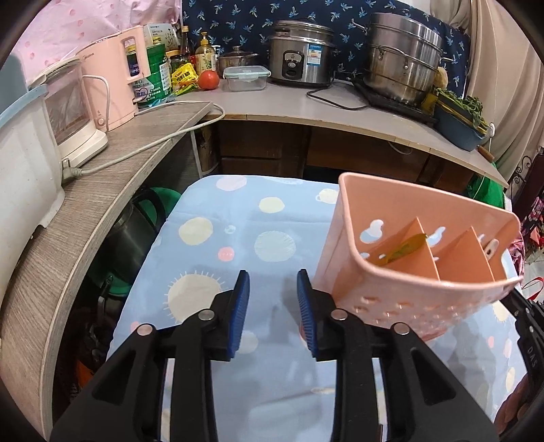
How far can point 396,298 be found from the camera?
0.241 feet

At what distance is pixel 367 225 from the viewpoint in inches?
4.95

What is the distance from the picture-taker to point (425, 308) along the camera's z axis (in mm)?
76

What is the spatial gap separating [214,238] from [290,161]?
18.58 inches

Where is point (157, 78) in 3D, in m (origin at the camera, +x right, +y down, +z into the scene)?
(-0.334, -0.415, 0.435)

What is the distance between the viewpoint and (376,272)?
0.216ft

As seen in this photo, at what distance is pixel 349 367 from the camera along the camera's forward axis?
0.049 m

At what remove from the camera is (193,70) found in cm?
59.2

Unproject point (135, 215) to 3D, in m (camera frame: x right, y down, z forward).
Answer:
(-0.302, -0.012, 0.388)

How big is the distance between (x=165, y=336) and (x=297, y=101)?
59.0cm

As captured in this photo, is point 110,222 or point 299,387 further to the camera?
point 110,222

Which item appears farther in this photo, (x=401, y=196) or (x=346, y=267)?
(x=401, y=196)

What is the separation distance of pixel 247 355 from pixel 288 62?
75.4 centimetres

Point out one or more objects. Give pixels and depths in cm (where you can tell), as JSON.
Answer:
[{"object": "steel steamer pot", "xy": [405, 68], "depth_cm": 41.9}, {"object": "yellowish utensil", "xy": [405, 252], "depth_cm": 12.7}, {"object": "rice cooker", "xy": [299, 56], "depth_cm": 52.3}, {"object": "light blue cloth", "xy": [272, 238], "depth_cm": 25.2}, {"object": "curved kitchen counter", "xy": [306, 105], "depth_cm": 48.8}, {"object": "pink perforated utensil caddy", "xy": [418, 272]}]

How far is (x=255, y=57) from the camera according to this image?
2.226 ft

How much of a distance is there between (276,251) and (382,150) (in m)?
0.509

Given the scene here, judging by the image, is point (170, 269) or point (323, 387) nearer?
point (323, 387)

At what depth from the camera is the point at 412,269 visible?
0.120 m
